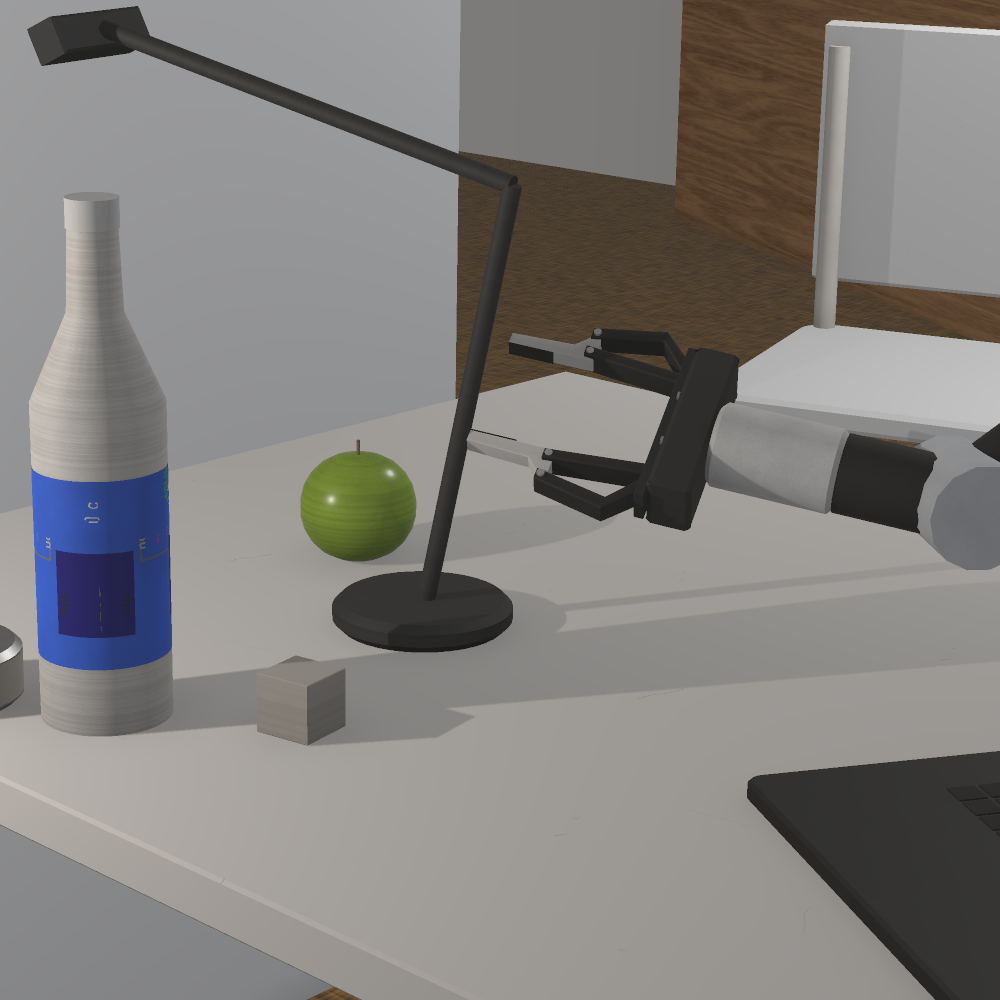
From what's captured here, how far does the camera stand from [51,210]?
1.943 m

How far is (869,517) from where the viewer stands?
1.370 m

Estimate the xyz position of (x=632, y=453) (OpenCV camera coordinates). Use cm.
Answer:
(10.7, -3.7, 196.6)

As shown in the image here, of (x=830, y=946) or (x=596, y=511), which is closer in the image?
(x=830, y=946)

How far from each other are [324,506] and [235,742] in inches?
12.19

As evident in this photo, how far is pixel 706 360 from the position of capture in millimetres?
1413

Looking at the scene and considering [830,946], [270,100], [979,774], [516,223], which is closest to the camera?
[830,946]

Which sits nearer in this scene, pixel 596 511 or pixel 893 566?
pixel 596 511

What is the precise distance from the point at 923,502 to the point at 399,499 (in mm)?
436

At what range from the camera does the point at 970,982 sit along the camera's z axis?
1.093 metres

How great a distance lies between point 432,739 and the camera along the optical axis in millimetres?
1384

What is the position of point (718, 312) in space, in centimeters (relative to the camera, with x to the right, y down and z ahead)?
(48.2, -41.4, 538.1)

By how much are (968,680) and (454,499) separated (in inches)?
13.23

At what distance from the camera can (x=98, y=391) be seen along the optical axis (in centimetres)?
132.8

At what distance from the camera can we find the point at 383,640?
59.68 inches

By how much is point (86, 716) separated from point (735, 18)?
4.961 m

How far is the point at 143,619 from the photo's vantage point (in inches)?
53.94
